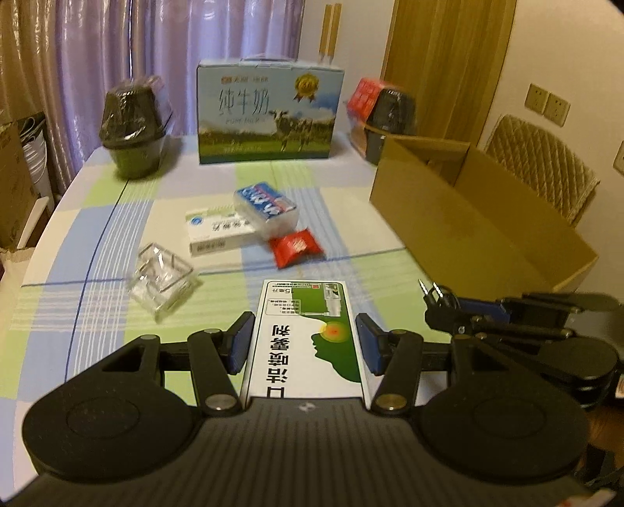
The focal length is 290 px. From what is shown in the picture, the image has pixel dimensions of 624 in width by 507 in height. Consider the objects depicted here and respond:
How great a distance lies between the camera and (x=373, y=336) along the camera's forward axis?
0.384 feet

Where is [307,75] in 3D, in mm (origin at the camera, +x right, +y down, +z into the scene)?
(1, -319, 471)

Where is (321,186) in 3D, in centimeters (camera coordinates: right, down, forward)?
(2.6, -11.4, 52.8)

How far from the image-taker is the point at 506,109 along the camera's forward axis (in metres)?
0.775

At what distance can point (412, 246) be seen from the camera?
0.411 m

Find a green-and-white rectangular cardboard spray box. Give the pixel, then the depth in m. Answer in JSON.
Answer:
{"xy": [308, 335], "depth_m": 0.123}

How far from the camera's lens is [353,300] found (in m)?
0.345

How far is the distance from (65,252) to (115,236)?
9.0cm

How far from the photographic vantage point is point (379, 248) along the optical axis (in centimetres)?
42.3

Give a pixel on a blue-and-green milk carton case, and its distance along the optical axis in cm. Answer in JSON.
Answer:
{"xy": [269, 113], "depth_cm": 50.7}

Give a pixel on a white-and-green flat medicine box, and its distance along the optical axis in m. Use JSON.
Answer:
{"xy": [218, 232], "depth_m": 0.366}

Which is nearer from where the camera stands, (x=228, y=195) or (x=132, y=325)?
(x=132, y=325)

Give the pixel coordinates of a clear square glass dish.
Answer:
[164,279]

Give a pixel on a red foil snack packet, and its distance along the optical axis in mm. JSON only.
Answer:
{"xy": [297, 248], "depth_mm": 371}

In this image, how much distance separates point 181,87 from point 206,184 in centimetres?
107.1

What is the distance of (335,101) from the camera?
0.524 metres

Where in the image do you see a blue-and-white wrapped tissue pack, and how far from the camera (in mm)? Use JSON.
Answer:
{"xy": [267, 209], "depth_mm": 361}

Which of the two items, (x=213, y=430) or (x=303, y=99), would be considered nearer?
(x=213, y=430)

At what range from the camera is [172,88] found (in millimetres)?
1168

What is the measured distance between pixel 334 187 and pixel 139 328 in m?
0.402

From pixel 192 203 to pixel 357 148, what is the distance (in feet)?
1.357

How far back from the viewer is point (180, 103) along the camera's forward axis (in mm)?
1239

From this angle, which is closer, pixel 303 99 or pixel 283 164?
pixel 303 99
